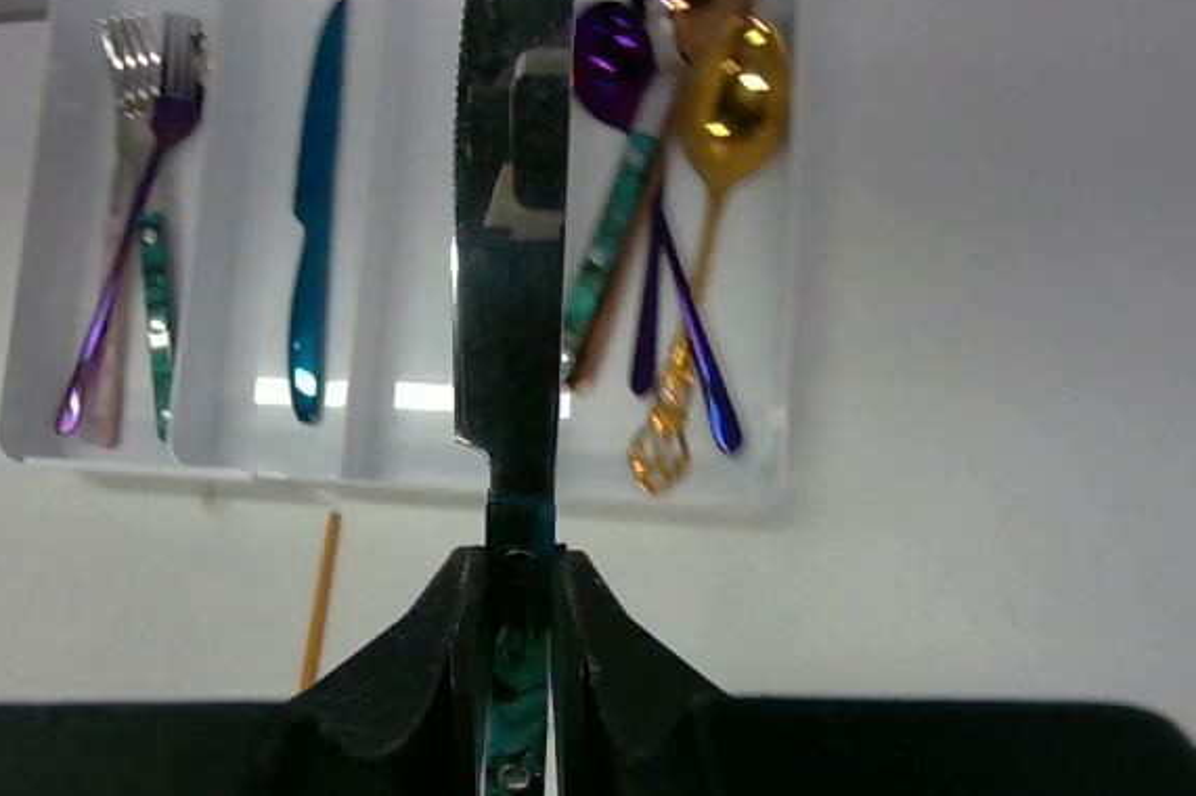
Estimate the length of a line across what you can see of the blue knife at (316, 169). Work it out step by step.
Actual size ≈ 20.6 cm
Edges: (301, 421), (327, 9)
Size in pixels = sqrt((327 - 301)^2 + (421 - 9)^2) = 413 px
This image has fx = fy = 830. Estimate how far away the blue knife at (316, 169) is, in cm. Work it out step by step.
Depth = focal length * actual size / size in pixels = 830 * 20.6 / 413 = 41.4 cm
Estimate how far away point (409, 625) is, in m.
0.10
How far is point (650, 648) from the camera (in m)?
0.10
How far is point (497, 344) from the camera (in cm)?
11.4
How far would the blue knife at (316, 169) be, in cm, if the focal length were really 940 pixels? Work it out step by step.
Depth = focal length * actual size / size in pixels = 940 * 20.6 / 413 = 46.9 cm
